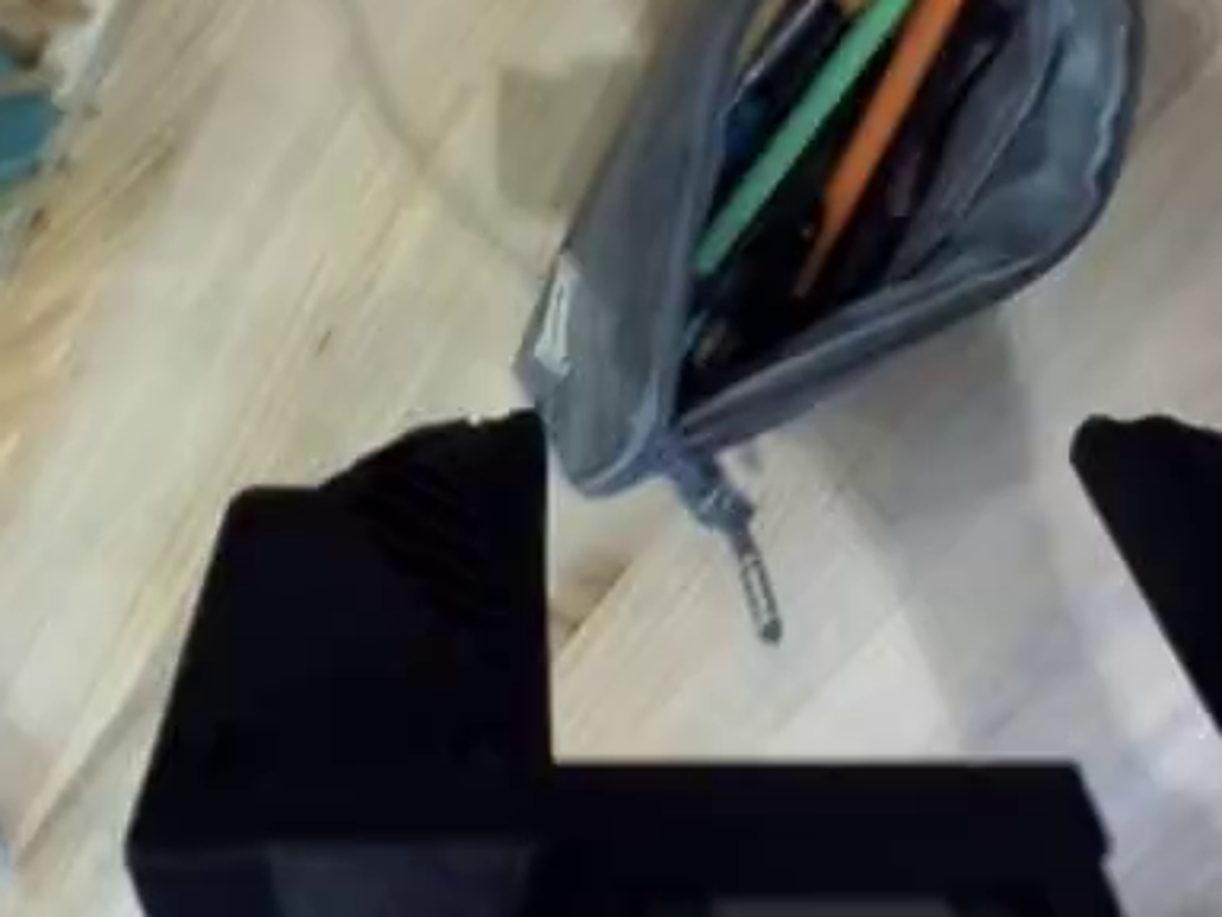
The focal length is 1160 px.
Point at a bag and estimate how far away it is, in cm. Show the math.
Location: (1029, 154)
Opposite edges: (651, 68), (972, 314)
Span in pixels = √((972 − 651)² + (314 − 68)²) = 404 px
Actual span ≈ 11.7 cm
Distance = focal length × actual span / span in pixels = 1160 × 11.7 / 404 = 33.6 cm
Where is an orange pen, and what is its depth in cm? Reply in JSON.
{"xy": [930, 23], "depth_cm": 33.4}
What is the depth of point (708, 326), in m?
0.383
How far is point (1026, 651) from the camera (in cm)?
44.1
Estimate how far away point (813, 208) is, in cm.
36.2
